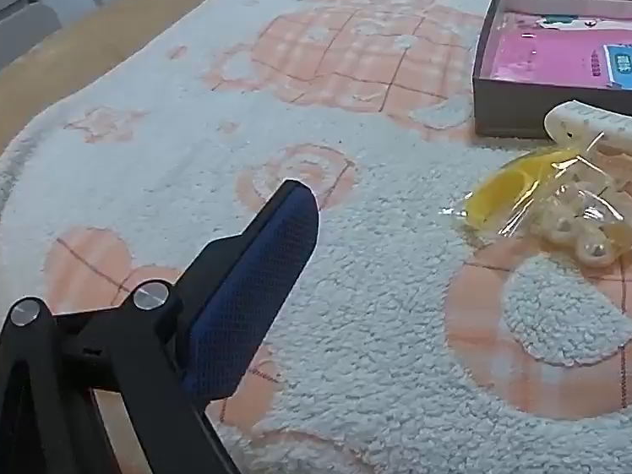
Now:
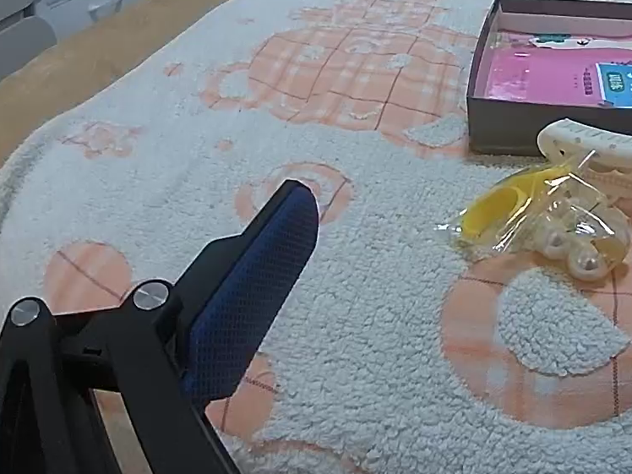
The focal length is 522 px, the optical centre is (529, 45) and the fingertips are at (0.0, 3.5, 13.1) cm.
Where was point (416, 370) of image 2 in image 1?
[420, 359]
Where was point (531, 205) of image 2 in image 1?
[537, 189]
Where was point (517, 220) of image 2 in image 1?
[523, 205]
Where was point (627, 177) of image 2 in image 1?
out of view
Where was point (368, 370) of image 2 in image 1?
[371, 359]
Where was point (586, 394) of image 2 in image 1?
[594, 384]
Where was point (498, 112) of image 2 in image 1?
[504, 94]
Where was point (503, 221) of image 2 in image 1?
[510, 206]
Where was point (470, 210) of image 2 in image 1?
[475, 194]
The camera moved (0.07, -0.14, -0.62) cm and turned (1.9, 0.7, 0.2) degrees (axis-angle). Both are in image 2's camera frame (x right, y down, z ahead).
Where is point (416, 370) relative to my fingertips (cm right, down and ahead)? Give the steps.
In image 1: (420, 359)
Lens distortion: too large to triangulate
Depth ≈ 17.8 cm
Right of the camera ≈ -4.6 cm
Down from the camera ≈ 13.2 cm
From the fingertips = (right, down, depth) - fingertips = (-4.6, 13.2, 17.8) - (0.0, 3.5, 13.1) = (-4.6, 9.7, 4.7) cm
If I closed now, would that point be between the fingertips? no
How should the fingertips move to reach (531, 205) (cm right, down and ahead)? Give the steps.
In image 1: (537, 189)
Lens distortion: small
Corrected for the turn = (537, 189) rotated by (-1.9, -0.7, -0.2) degrees = (531, 208)
Parallax in y = 208 - 205 = 3 px, too small to triangulate
Depth ≈ 25.0 cm
Right of the camera ≈ 0.1 cm
Down from the camera ≈ 7.9 cm
From the fingertips = (right, down, depth) - fingertips = (0.1, 7.9, 25.0) - (0.0, 3.5, 13.1) = (0.1, 4.4, 11.9) cm
If I closed now, would that point be between the fingertips? no
